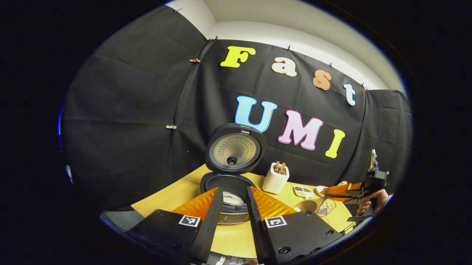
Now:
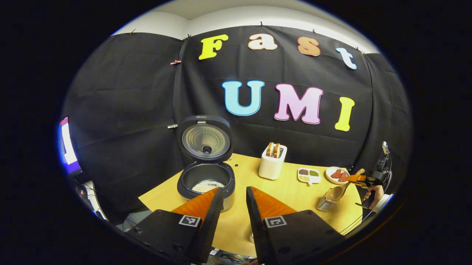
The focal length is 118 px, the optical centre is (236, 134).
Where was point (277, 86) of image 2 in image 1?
[287, 111]
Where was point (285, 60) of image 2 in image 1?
[299, 88]
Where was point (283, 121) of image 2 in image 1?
[285, 144]
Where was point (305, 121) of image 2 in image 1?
[303, 146]
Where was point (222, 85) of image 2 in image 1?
[236, 98]
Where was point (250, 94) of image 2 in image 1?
[262, 113]
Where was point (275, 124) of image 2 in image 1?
[277, 146]
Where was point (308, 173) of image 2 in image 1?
[302, 189]
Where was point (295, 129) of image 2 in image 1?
[293, 152]
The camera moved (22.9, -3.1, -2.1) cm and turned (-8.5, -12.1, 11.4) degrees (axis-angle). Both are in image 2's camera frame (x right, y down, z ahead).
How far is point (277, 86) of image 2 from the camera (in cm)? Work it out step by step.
Match in image 1: (287, 111)
Lens distortion: too large to triangulate
Depth by eye: about 75.9 cm
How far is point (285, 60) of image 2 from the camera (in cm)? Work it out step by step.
Match in image 1: (299, 88)
Lens distortion: too large to triangulate
Depth by eye: about 66.5 cm
